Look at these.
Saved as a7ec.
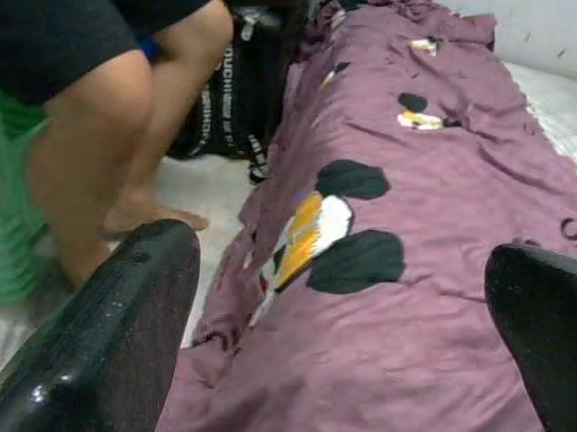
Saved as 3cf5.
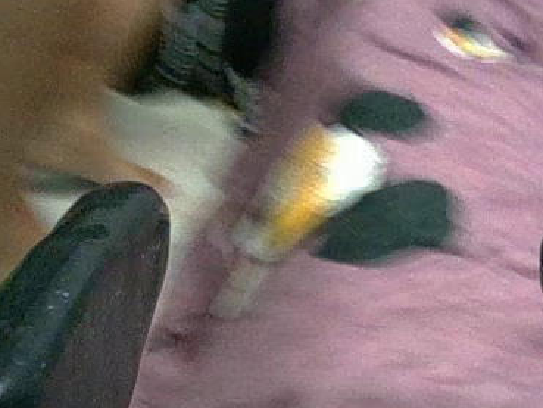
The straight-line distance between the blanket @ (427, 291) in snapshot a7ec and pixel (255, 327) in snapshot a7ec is 18.2 cm.
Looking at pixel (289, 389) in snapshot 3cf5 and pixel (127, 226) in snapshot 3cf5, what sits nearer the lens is pixel (127, 226) in snapshot 3cf5.
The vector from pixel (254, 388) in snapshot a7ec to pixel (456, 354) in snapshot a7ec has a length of 16.1 cm.
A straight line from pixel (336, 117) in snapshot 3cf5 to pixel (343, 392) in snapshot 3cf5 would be 30.5 cm long.
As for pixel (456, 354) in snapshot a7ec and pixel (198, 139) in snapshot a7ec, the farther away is pixel (198, 139) in snapshot a7ec.
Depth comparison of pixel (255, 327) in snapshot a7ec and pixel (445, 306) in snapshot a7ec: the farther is pixel (255, 327) in snapshot a7ec.
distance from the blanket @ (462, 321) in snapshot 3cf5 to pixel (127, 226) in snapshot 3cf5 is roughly 24.4 cm
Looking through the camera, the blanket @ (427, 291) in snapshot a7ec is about 40.1 cm away.
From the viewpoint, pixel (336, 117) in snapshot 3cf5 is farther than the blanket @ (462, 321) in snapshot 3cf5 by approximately 22.8 cm.
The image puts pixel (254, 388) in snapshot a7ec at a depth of 36.6 cm.
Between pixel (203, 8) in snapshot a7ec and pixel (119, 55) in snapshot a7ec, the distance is 34.3 cm.
